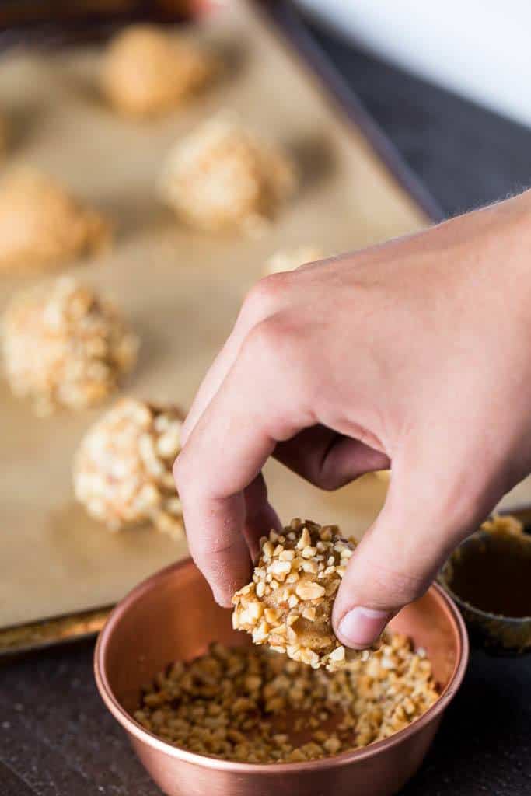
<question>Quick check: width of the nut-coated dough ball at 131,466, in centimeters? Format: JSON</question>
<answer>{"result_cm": 3.9}</answer>
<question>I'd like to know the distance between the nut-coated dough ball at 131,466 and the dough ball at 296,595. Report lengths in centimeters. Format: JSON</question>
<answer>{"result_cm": 12.6}</answer>
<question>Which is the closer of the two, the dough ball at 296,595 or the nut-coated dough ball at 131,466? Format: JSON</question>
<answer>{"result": "dough ball"}</answer>
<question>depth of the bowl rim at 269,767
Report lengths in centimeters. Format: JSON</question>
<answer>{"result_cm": 38.2}</answer>
